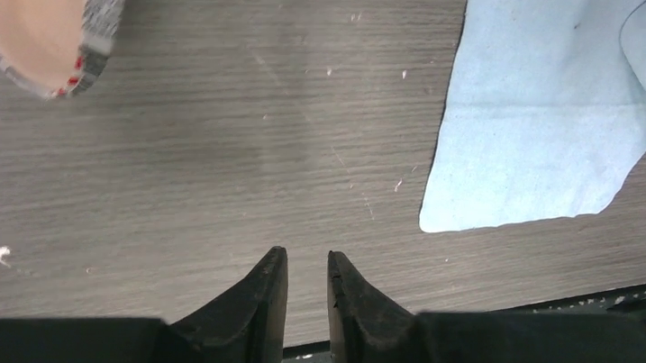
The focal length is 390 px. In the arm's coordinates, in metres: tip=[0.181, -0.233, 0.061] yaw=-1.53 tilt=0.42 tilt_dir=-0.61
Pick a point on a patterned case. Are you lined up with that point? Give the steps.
Patterned case: pixel (38, 36)
Spot straight below the gripper: (279, 196)
Gap right in the picture ≈ -0.076 m
Gap up in the picture ≈ 0.077 m
Picture right, in the arm's axes = (cos(yaw), sin(yaw)) = (cos(-1.53), sin(-1.53)) = (0.041, -0.999)
Picture up, in the arm's axes = (-sin(yaw), cos(yaw)) = (0.999, 0.041)
Move = gap right × picture right + gap up × picture up = -0.076 × (0.041, -0.999) + 0.077 × (0.999, 0.041) = (0.074, 0.079) m
Target = tip + move = (0.181, -0.233) + (0.074, 0.079) = (0.255, -0.154) m
Length of the move = √(0.074² + 0.079²) = 0.108 m
Lined up (within 0.02 m)? 0.108 ≥ 0.02, so no
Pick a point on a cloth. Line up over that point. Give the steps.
Cloth: pixel (542, 108)
Spot straight below the gripper: (279, 196)
Gap right in the picture ≈ 0.138 m
Gap up in the picture ≈ 0.034 m
Picture right, in the arm's axes = (cos(yaw), sin(yaw)) = (cos(-1.53), sin(-1.53)) = (0.041, -0.999)
Picture up, in the arm's axes = (-sin(yaw), cos(yaw)) = (0.999, 0.041)
Move = gap right × picture right + gap up × picture up = 0.138 × (0.041, -0.999) + 0.034 × (0.999, 0.041) = (0.040, -0.136) m
Target = tip + move = (0.181, -0.233) + (0.040, -0.136) = (0.221, -0.369) m
Length of the move = √(0.040² + (-0.136)²) = 0.142 m
Lined up to begin with (within 0.02 m)? 0.142 ≥ 0.02, so no
